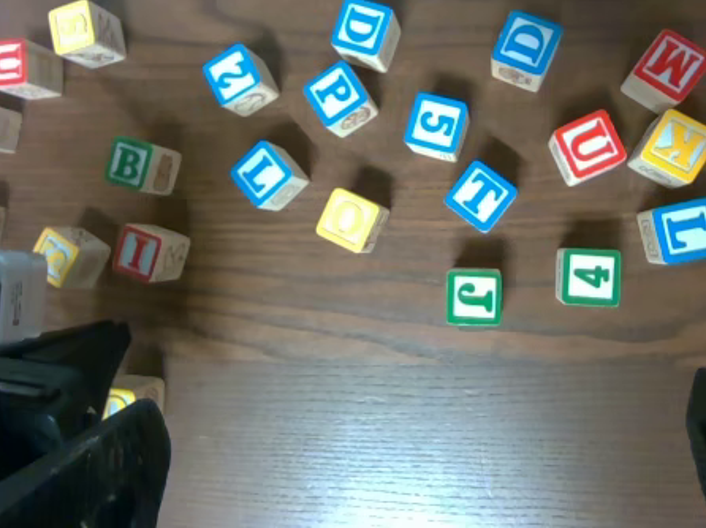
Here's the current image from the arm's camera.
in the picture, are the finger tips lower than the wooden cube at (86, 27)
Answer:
Yes.
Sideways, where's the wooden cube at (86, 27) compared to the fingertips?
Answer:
21.0 cm to the left.
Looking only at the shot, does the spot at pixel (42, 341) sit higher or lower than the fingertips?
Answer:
Higher.
